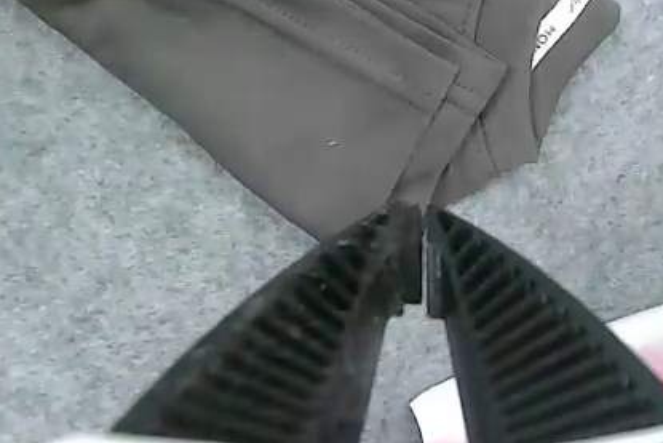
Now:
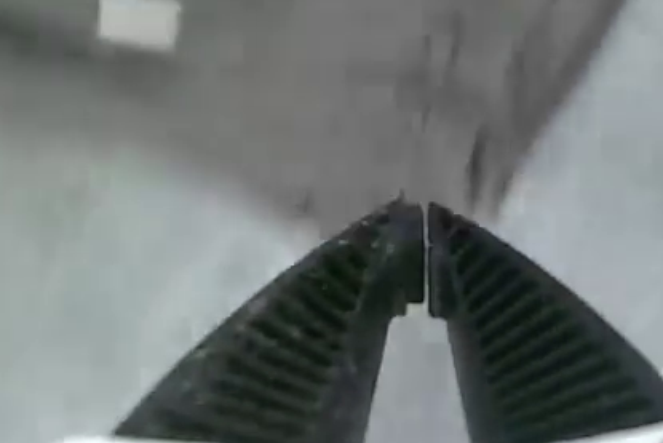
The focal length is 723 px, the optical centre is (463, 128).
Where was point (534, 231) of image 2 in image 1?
hidden
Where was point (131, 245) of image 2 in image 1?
[70, 209]
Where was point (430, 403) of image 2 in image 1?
hidden
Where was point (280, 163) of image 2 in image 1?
[217, 161]
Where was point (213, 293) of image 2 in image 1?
[129, 262]
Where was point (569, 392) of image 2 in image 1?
on the gripper
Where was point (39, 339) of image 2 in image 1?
out of view
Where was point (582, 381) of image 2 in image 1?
on the gripper
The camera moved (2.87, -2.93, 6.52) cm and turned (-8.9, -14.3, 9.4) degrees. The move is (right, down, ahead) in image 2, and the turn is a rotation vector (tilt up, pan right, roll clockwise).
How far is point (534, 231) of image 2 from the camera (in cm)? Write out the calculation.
In image 1: hidden, so can't triangulate
Depth by eye ≈ 20.5 cm
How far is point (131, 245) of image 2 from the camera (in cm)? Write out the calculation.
In image 1: (70, 209)
Lens distortion: small
Without the rotation = (70, 209) rotated by (8.9, 14.3, -9.4) degrees = (289, 137)
Shift in x = 289 − 131 = 158 px
Pixels from centre = 289 − 463 = -174 px
Depth = (focal length × move right − pixels from centre × move ahead) ÷ shift = (723 × 2.87 − (-174) × 6.52) ÷ 158 = (2075.01 − (-1134.48)) ÷ 158 = 3209.49 ÷ 158 = 20.3 cm
